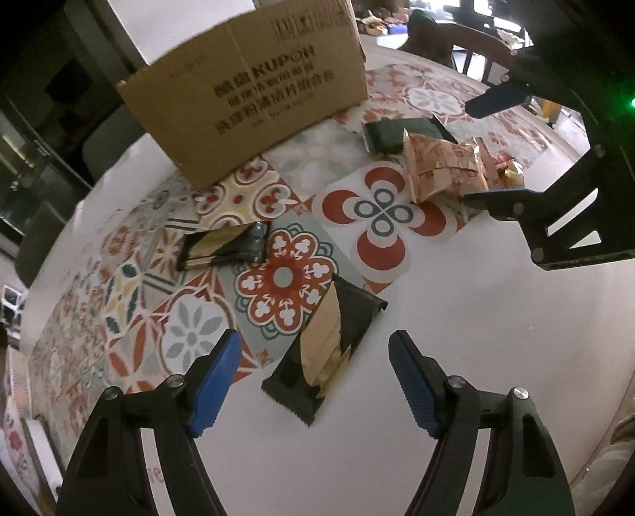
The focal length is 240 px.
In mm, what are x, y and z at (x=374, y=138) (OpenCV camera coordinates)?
(56, -123, 200)

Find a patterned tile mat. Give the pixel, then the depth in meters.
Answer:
[277,278], 0.176 meters

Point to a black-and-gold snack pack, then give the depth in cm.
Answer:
(329, 349), 13.6 cm

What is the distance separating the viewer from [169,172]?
0.284 m

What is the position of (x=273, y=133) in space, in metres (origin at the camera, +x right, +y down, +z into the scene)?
(-0.042, -0.141, 0.221)

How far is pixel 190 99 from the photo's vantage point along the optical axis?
146mm

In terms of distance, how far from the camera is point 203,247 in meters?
0.191

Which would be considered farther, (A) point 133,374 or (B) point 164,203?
(B) point 164,203

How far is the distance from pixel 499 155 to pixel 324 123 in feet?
0.620

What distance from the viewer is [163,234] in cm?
23.0

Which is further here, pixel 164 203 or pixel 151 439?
pixel 164 203

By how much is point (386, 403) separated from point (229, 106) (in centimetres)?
25.9

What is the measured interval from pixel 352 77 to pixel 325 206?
0.540 feet

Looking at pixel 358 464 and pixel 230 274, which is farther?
pixel 230 274

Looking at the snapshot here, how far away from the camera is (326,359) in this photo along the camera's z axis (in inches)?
5.28

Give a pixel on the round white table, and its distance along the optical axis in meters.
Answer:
(476, 357), 0.122 meters

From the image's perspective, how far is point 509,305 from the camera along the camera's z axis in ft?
0.418

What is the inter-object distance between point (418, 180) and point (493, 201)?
0.067 meters

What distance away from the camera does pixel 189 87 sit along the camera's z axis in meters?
0.137

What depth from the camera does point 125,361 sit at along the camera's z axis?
17.8cm
